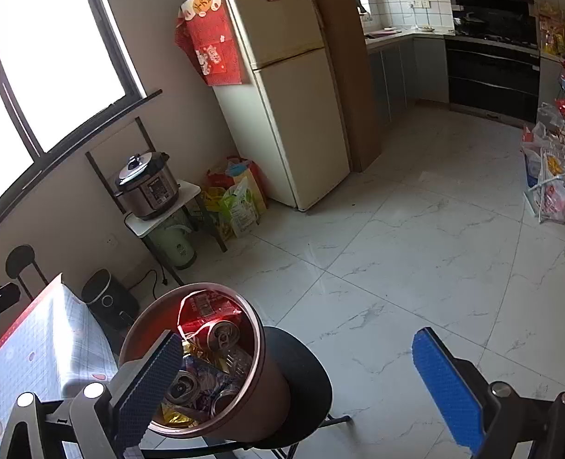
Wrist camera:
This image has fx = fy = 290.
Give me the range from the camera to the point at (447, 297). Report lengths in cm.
101.1 cm or so.
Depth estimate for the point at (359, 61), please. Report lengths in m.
Maybe 1.462 m.
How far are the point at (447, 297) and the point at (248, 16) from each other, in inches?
approx 57.6 in
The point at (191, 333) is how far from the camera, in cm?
That's 37.1 cm.
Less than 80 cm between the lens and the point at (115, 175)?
no
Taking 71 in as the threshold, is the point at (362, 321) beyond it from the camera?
no
